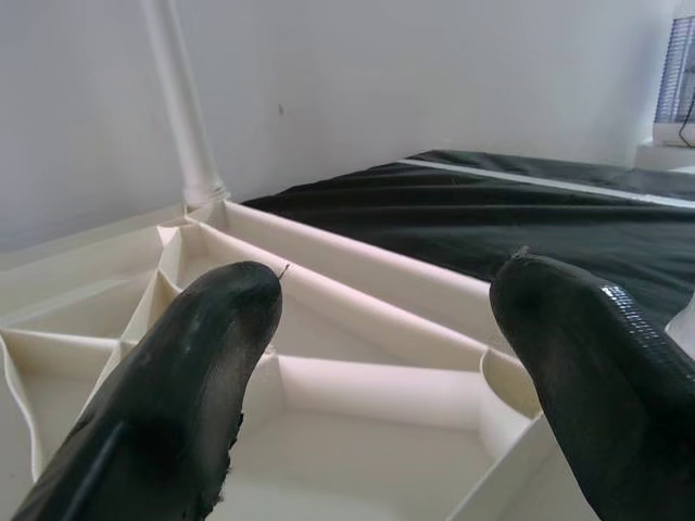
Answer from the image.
How far off is pixel (21, 249) from whoever took this picture?
I'd estimate 43 cm.

Give the 3D distance separating pixel (10, 212) and pixel (453, 286).
42 cm or so.

What is the depth value of pixel (236, 290)?
That's 8 cm.

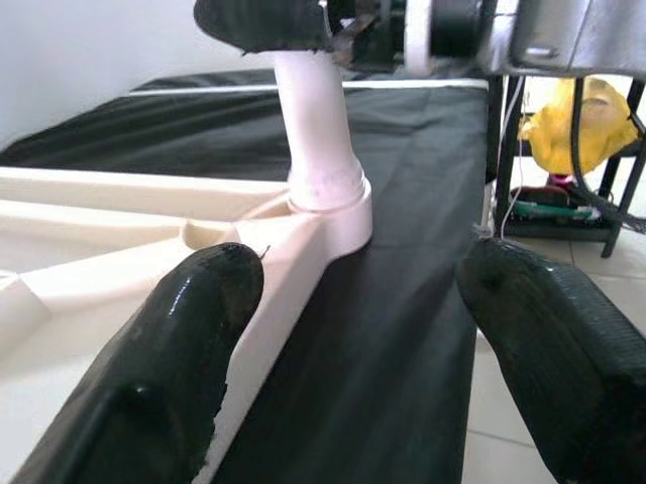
How far off is pixel (288, 305) from whoever took this picture?
I'd estimate 23 cm.

Give the 3D distance separating pixel (288, 305) and pixel (513, 346).
16 cm or so.

What is the depth value of pixel (51, 242)?
That's 30 cm.

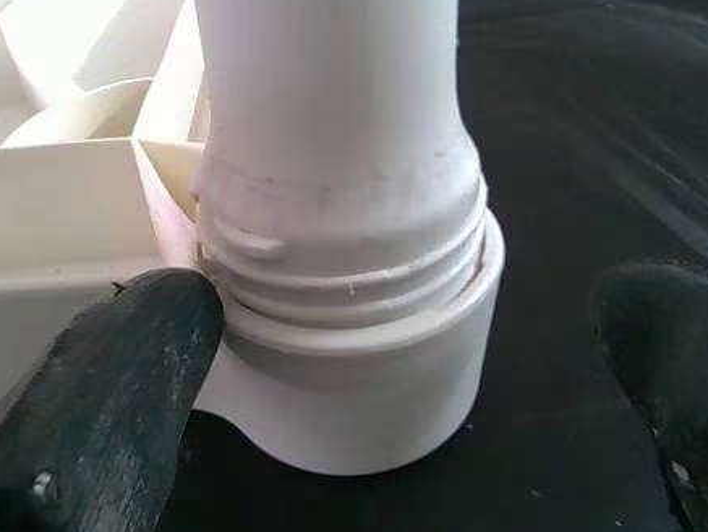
How far off is pixel (567, 7) from whoever took this picture?
I'd estimate 34 cm.

Give the 3D distance separating pixel (569, 523) and pixel (405, 120).
7 cm or so.

What is the depth value of pixel (405, 120)?
That's 8 cm.

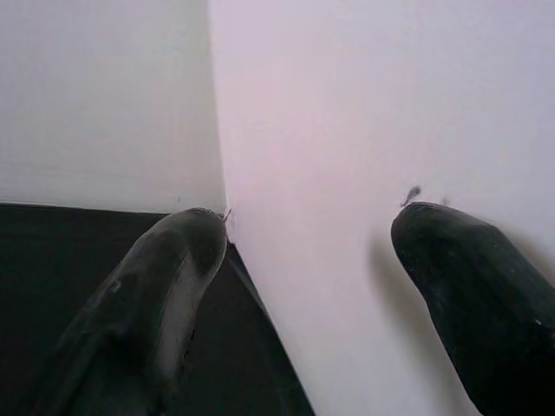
How far off is pixel (206, 82) from whoever took this picture?
I'd estimate 45 cm.

Give the 3D distance separating pixel (407, 249) and pixel (527, 345).
4 cm or so.

What is the depth value of pixel (203, 277)?
That's 8 cm.

